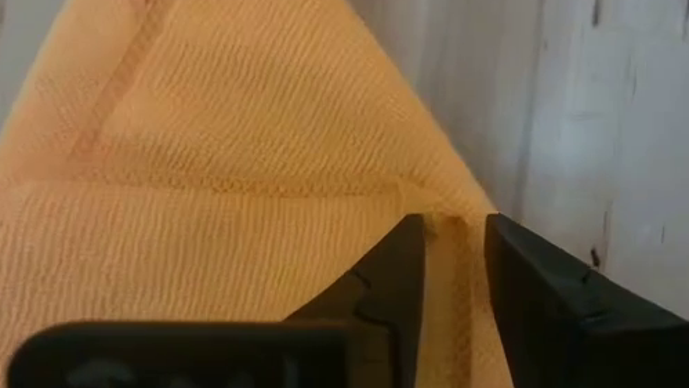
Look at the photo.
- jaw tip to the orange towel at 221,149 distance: 66 mm
